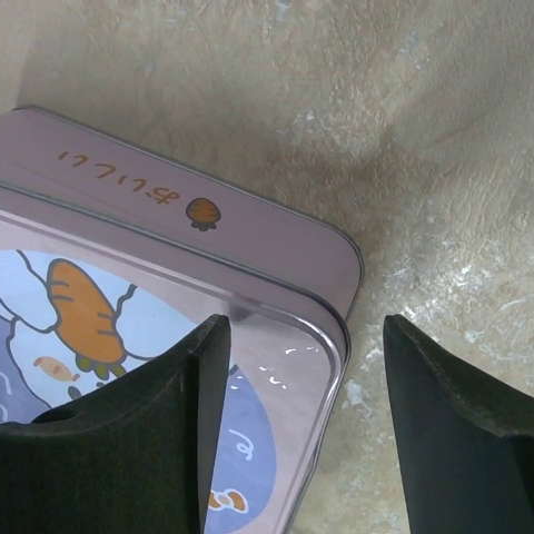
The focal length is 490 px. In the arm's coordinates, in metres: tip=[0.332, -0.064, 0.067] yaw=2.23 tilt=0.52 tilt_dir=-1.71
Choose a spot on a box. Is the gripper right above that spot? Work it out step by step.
Box: pixel (68, 247)
Where the gripper would land: (310, 318)
Offset right in the image ≈ -0.079 m
Offset up in the image ≈ 0.018 m
Image right, in the arm's axes = (cos(yaw), sin(yaw)) = (cos(2.23), sin(2.23)) = (-0.612, 0.790)
Image up, in the arm's axes = (-sin(yaw), cos(yaw)) = (-0.790, -0.612)
Move = offset right * image right + offset up * image up = -0.079 * (-0.612, 0.790) + 0.018 * (-0.790, -0.612) = (0.034, -0.073) m
Goal = tip + move = (0.332, -0.064) + (0.034, -0.073) = (0.366, -0.137) m
Length of the move = sqrt(0.034^2 + (-0.073)^2) = 0.081 m
Lined up (within 0.02 m)? 0.081 >= 0.02, so no
